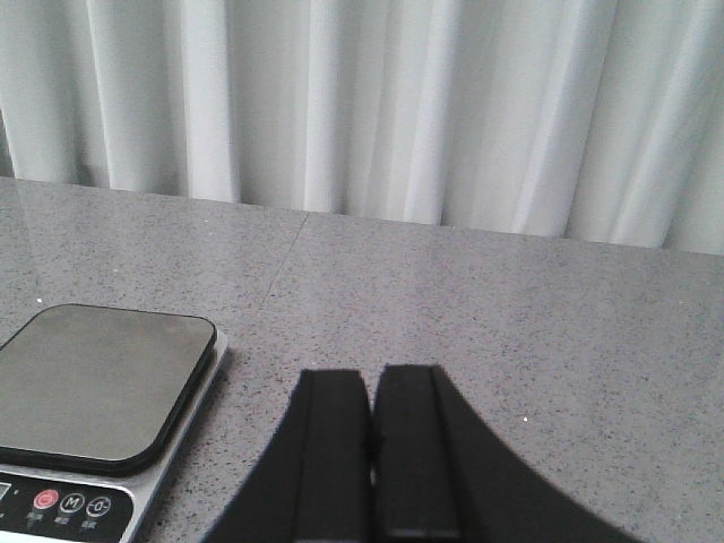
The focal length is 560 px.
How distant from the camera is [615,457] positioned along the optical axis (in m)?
0.38

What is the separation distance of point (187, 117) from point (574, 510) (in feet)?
2.31

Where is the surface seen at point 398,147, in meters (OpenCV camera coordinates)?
(0.050, -0.137, 0.689)

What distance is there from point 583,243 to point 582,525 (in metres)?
0.67

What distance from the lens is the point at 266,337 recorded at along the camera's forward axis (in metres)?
0.47

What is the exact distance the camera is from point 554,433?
0.40m

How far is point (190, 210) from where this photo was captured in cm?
68.7

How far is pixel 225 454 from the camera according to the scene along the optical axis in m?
0.36

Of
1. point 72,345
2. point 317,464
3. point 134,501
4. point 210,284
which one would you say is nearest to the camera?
point 317,464

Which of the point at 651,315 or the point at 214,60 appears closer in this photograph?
the point at 651,315

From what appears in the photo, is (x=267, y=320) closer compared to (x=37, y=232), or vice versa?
(x=267, y=320)

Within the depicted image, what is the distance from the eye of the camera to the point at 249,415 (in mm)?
391

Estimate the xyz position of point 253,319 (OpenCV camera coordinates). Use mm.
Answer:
(-93, 54, 494)

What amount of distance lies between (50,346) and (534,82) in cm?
54.9

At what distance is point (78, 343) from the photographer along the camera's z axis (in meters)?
0.39

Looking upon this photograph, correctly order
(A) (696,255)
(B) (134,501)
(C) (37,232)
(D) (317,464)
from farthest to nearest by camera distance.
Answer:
(A) (696,255) > (C) (37,232) > (B) (134,501) > (D) (317,464)

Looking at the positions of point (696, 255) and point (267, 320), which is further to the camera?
point (696, 255)

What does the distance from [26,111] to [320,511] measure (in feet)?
2.59

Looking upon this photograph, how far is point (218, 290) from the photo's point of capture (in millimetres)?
533

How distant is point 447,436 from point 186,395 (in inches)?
12.22

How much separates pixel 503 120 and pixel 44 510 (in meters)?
0.58

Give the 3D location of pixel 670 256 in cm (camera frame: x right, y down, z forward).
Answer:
(37.1, -0.3, 66.9)

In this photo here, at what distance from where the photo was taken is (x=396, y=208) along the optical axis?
721 millimetres
